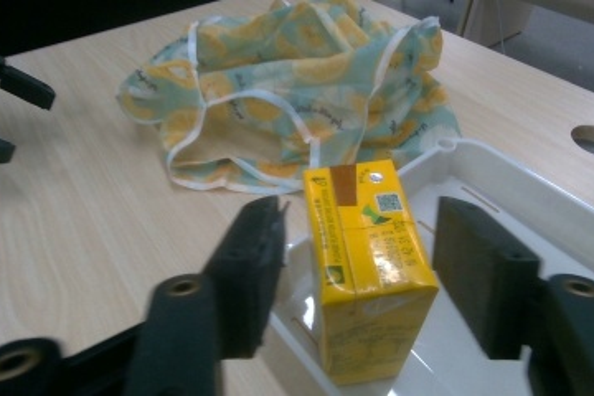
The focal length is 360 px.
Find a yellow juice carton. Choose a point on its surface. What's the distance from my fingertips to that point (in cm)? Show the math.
Where the fingertips would meet: at (352, 225), depth ≈ 11.2 cm
Yellow juice carton: at (363, 264), depth ≈ 12.4 cm
Ahead = object depth − fingertip depth = 12.4 − 11.2 = 1.2 cm
Right of the fingertips ≈ 0.5 cm
Down from the fingertips ≈ 1.4 cm
Distance = √(ahead² + right² + down²) = √(1.2² + 0.5² + 1.4²) = 1.9 cm
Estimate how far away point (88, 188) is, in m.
0.30
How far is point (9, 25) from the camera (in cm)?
53.8
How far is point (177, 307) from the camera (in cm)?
6.0
